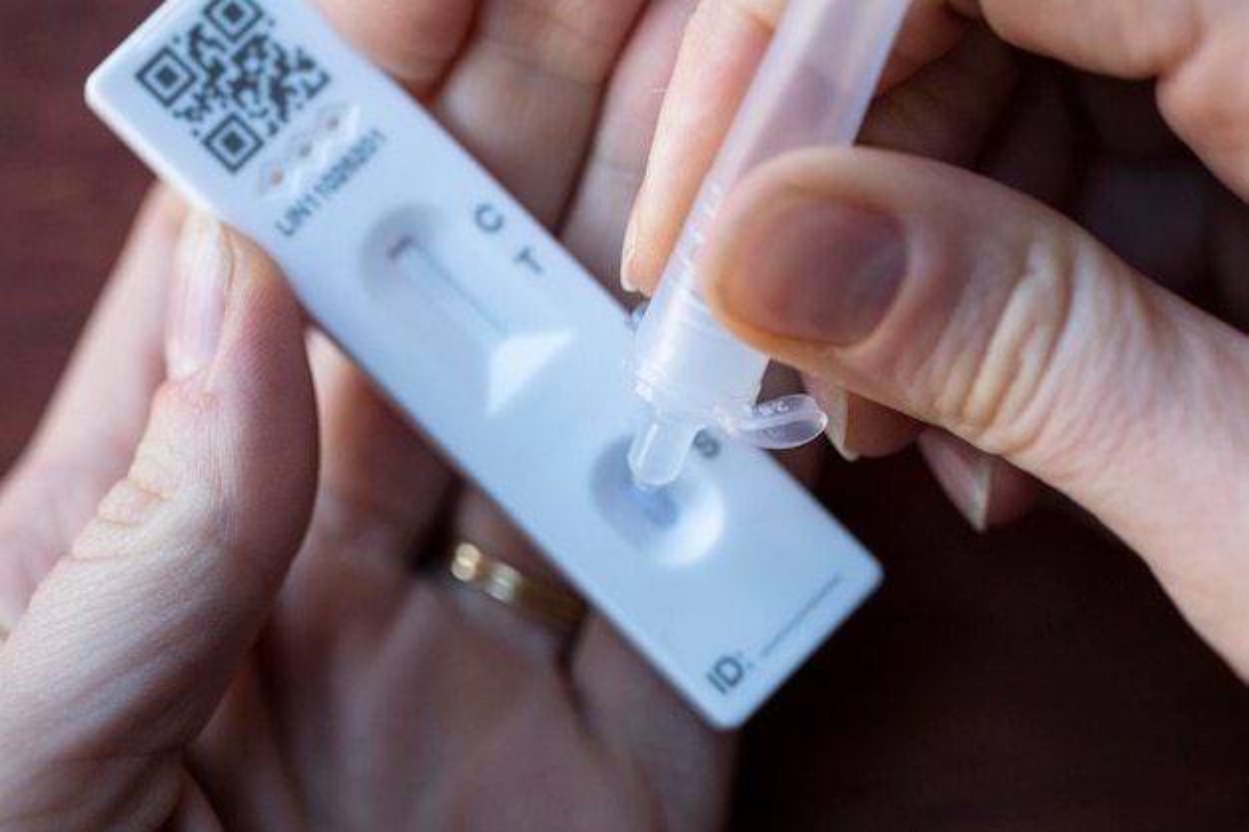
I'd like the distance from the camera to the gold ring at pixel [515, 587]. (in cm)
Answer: 23.9
